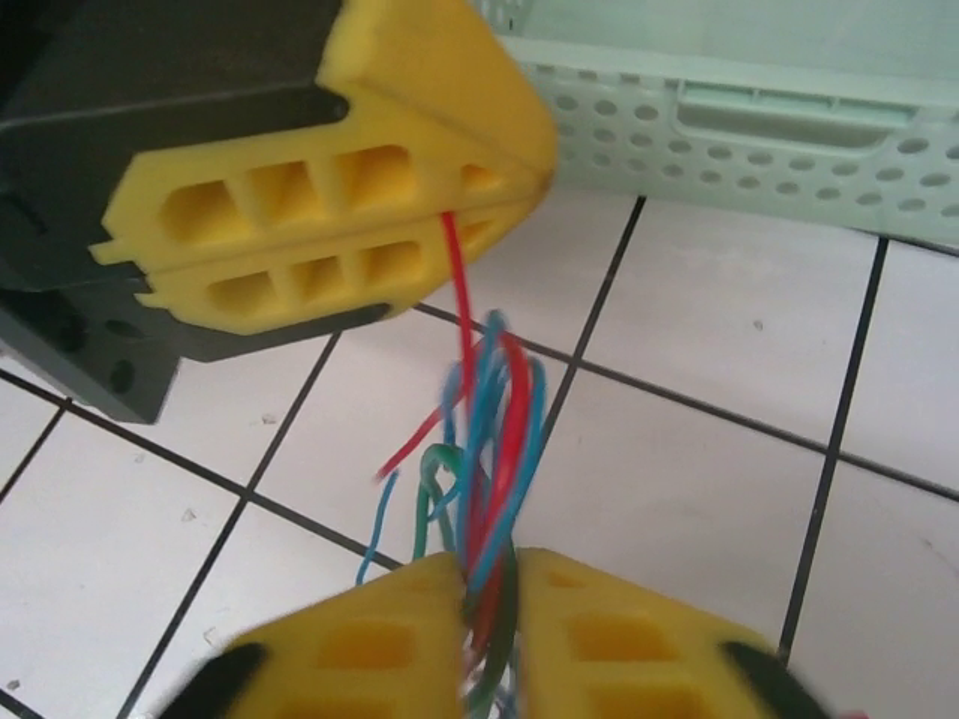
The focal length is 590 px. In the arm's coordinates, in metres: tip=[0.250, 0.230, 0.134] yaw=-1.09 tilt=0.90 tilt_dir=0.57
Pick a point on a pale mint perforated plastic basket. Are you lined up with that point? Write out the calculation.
Pale mint perforated plastic basket: at (787, 108)
Where the gripper would land if lowered straight down: (492, 584)
Gap right in the picture ≈ 0.092 m
Gap up in the picture ≈ 0.142 m
Picture right, in the arm's axes = (cos(yaw), sin(yaw)) = (cos(-1.09), sin(-1.09)) = (0.462, -0.887)
Picture up, in the arm's axes = (-sin(yaw), cos(yaw)) = (0.887, 0.462)
Move = gap right × picture right + gap up × picture up = 0.092 × (0.462, -0.887) + 0.142 × (0.887, 0.462) = (0.168, -0.016) m
Target = tip + move = (0.250, 0.230) + (0.168, -0.016) = (0.418, 0.214) m
Length of the move = √(0.168² + (-0.016)²) = 0.169 m
Lined up (within 0.02 m)? 0.169 ≥ 0.02, so no
